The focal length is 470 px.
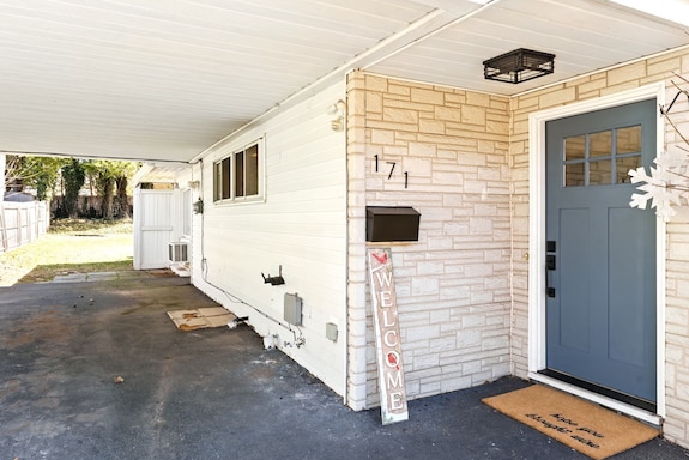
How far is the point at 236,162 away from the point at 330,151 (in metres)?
3.10

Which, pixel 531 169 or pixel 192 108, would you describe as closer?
pixel 531 169

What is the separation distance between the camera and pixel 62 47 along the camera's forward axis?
10.2 ft

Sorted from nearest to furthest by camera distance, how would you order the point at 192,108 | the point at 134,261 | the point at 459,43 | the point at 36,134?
the point at 459,43, the point at 192,108, the point at 36,134, the point at 134,261

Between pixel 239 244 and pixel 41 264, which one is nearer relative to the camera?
pixel 239 244

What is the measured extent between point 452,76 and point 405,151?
68 centimetres

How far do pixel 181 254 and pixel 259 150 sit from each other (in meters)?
6.93

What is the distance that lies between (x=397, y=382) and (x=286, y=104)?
288 cm

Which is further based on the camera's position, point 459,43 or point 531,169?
point 531,169

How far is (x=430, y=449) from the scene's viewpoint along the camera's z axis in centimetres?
298

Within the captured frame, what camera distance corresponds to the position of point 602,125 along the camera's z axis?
11.8ft

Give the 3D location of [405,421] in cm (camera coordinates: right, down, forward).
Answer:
(44, 138, 337)

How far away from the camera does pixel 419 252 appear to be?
3815 mm

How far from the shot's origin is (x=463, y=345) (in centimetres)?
401

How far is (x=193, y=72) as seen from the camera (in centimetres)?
370

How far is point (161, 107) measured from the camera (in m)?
4.90

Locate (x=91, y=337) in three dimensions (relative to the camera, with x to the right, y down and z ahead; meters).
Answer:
(-3.07, 1.30, 5.59)

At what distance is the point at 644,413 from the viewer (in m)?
3.23

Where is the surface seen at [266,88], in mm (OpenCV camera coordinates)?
(-707, -1288, 4194)

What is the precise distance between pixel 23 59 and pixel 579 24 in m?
3.71

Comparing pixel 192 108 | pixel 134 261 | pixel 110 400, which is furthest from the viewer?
pixel 134 261

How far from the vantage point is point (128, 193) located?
26.8 metres

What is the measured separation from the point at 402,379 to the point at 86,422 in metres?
2.30
